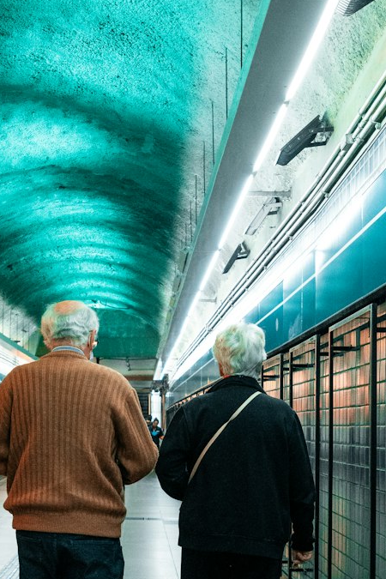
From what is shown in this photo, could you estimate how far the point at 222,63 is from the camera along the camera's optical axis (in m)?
6.89

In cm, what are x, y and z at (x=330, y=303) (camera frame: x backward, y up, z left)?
(-555, -10, -88)

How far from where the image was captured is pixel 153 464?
271cm

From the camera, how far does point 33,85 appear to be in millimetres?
8249

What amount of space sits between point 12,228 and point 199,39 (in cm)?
739

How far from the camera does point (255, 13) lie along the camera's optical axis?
601cm

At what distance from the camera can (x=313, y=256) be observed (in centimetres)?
630

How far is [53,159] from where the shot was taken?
34.6ft

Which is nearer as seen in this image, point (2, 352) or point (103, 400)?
point (103, 400)

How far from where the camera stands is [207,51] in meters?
6.86

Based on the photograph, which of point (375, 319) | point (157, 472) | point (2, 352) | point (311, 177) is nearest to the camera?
point (157, 472)

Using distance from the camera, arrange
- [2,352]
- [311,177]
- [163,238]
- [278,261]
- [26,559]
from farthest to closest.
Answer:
[2,352], [163,238], [278,261], [311,177], [26,559]

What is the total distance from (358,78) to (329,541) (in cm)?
285

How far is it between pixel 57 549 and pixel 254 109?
9.01 ft

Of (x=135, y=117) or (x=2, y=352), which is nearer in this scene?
(x=135, y=117)

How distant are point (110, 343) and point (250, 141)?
27.1m

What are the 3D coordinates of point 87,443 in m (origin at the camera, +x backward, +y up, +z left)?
(-2.60, -0.49, 0.33)

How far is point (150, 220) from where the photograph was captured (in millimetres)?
13321

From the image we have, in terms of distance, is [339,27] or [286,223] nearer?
[339,27]

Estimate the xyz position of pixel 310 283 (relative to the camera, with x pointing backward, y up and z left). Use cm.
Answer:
(-633, 3, -85)

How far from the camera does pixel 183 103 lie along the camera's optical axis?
26.0 ft

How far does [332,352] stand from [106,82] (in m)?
4.22

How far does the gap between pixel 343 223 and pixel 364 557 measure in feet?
6.90
